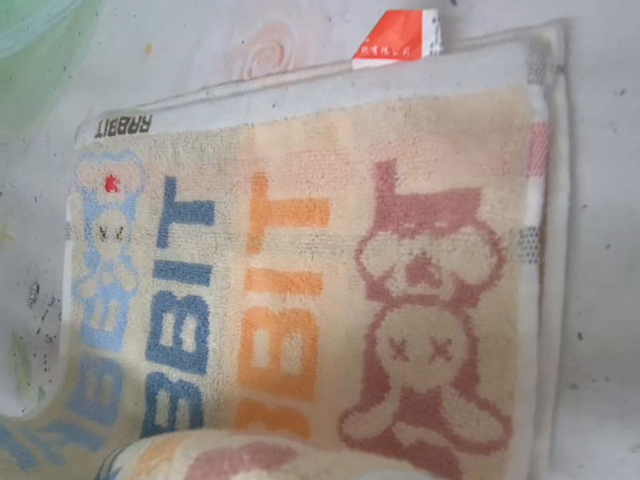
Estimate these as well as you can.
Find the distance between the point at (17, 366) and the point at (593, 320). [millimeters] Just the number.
346
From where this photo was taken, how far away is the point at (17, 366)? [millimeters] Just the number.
321
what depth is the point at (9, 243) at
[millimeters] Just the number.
343
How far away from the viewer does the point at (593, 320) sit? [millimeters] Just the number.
146
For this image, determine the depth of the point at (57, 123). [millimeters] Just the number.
324
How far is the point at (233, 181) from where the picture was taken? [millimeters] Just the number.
221
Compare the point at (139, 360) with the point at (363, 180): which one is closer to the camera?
point at (363, 180)
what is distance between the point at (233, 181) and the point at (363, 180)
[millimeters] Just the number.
65
